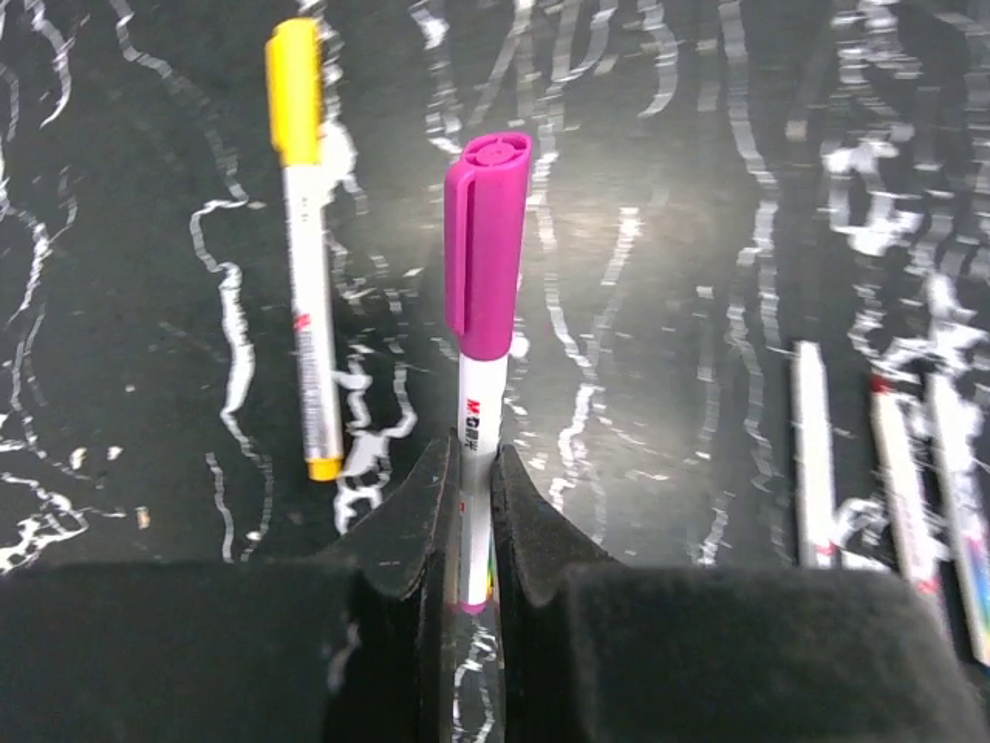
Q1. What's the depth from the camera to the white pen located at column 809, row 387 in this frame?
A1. 21.8cm

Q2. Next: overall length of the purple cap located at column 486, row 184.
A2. 4.1cm

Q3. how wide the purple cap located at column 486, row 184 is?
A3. 1.3cm

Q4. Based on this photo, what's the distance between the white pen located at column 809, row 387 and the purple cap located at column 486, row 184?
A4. 17.2cm

